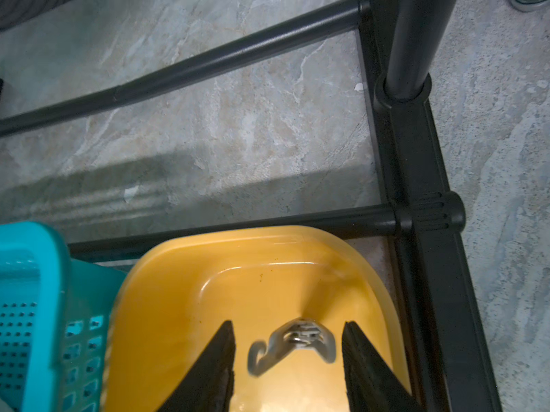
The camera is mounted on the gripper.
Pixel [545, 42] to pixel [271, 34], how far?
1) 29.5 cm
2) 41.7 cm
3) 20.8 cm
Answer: 3)
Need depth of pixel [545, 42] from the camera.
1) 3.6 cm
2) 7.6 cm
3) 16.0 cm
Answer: 3)
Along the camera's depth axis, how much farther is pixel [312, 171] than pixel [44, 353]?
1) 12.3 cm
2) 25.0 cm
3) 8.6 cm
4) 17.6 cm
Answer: 3)
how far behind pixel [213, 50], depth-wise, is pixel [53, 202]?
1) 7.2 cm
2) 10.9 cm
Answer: 1)
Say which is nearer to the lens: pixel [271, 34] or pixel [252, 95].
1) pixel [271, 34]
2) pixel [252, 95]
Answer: 1)
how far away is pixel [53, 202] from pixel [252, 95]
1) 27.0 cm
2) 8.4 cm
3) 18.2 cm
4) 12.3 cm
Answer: 1)
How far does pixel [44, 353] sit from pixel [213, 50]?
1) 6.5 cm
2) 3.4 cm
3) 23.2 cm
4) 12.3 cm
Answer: 3)
